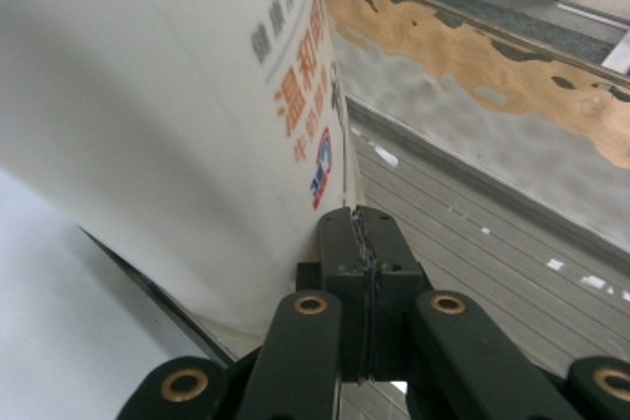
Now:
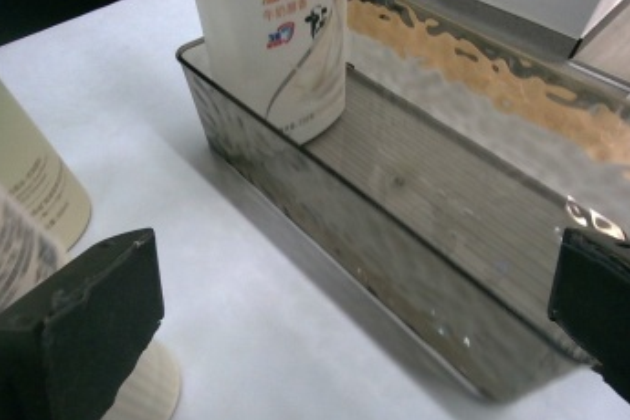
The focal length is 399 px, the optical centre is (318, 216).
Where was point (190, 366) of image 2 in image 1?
out of view
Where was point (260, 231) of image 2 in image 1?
hidden
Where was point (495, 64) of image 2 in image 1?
[524, 70]
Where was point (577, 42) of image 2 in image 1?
out of view
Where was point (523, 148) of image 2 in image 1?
[569, 188]
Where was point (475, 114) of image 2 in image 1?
[491, 138]
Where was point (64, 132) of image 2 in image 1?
out of view
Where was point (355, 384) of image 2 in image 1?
out of view
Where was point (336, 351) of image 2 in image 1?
out of view
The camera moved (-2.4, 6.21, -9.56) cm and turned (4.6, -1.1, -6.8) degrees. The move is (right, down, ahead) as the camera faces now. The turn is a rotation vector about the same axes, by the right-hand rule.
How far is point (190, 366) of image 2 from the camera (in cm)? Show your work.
Same point in image 1: out of view, so can't triangulate
Depth by eye ≈ 20.9 cm
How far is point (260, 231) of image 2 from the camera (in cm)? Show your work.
Same point in image 1: hidden, so can't triangulate
Depth by eye ≈ 25.6 cm
